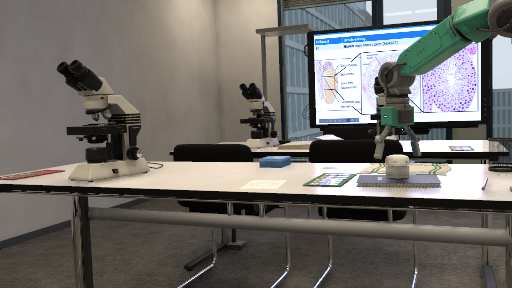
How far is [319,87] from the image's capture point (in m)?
4.79

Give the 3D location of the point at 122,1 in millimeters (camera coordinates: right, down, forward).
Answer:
(-1376, -1469, 4955)

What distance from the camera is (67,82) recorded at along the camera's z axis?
1562 millimetres

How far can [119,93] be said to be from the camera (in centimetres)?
490.1

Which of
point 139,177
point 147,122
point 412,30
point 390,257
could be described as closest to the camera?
point 139,177

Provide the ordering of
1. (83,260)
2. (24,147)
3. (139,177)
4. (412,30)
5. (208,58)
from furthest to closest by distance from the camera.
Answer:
(208,58) → (412,30) → (24,147) → (83,260) → (139,177)

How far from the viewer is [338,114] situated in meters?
4.75

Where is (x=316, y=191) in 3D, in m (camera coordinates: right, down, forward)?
(0.153, 0.120, 1.218)

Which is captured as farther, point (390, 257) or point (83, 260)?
point (390, 257)

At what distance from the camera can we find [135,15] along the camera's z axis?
515.6 cm

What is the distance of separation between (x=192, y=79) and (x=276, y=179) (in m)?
5.00

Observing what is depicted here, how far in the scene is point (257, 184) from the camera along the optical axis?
53.65 inches

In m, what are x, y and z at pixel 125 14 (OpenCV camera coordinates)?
(-1.357, -1.346, 4.999)

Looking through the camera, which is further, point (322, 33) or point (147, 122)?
point (147, 122)

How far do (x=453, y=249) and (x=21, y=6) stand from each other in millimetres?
3677

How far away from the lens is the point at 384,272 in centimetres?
279.6

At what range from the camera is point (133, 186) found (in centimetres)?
141.5

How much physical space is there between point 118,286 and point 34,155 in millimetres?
1709

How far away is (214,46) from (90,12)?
8.324 feet

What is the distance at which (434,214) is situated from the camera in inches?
165.04

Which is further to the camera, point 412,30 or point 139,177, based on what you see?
point 412,30

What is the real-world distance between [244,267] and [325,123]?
219.8 cm

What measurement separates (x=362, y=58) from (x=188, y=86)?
96.38 inches
